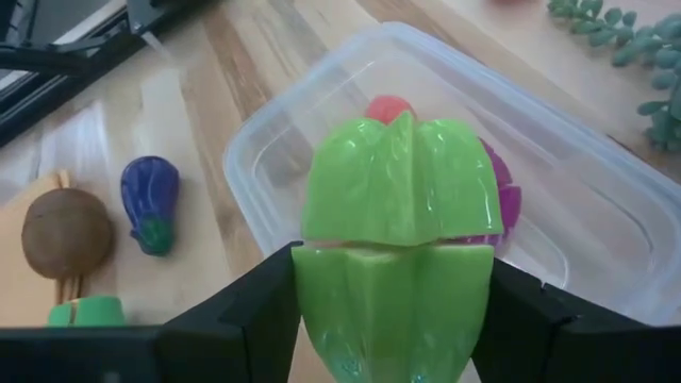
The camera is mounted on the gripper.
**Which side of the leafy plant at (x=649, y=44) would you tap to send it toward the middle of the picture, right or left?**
right

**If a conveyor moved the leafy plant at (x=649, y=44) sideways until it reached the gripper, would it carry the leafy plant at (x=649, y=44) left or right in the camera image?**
left

